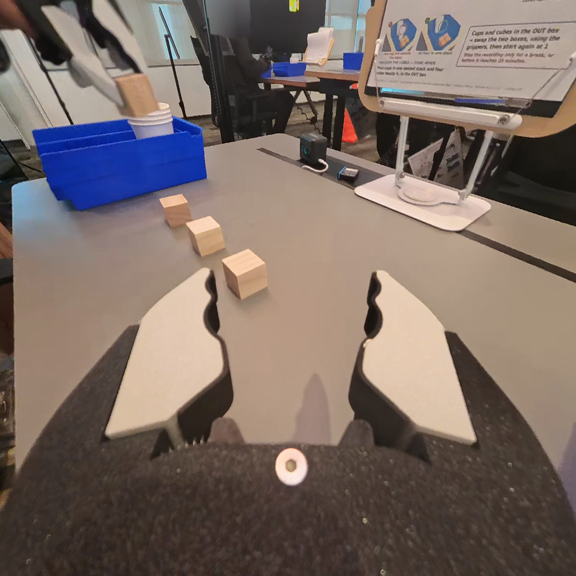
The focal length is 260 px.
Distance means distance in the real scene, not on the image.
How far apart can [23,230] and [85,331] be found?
1.024 ft

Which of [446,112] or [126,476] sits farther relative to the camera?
[446,112]

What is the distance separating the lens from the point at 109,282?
348 mm

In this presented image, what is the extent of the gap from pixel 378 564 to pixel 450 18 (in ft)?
1.825

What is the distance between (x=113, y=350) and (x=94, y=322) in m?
0.275

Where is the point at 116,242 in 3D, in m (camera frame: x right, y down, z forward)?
(-0.273, -0.074, 0.419)

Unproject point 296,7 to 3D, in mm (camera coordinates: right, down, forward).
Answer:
(133, -3974, 3646)

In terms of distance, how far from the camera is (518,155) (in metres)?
0.949

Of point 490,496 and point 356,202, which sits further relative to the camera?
point 356,202

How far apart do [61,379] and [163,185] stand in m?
0.443

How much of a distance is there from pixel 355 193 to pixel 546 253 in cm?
32.6

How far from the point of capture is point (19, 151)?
3.392 meters

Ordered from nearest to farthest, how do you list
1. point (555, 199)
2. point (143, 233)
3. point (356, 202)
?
point (143, 233), point (356, 202), point (555, 199)

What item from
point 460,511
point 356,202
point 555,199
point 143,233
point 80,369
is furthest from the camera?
point 555,199

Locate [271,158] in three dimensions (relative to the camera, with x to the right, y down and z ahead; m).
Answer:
(-0.041, -0.362, 0.717)

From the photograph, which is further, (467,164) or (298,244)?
(467,164)

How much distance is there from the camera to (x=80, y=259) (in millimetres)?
386

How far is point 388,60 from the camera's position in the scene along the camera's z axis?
0.421 metres

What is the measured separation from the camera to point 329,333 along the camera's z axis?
27.9 cm

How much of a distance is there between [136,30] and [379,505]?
5.722 metres

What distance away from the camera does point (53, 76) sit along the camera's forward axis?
11.315 ft

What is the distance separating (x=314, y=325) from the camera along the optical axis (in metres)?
0.288

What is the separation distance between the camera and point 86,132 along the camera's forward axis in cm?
59.0
